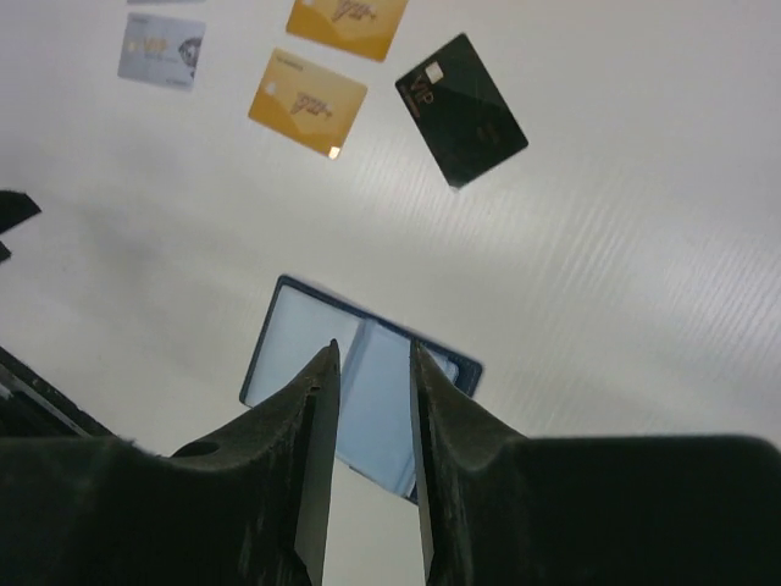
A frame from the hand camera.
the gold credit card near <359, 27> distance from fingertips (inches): 10.5
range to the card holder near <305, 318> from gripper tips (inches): 7.3
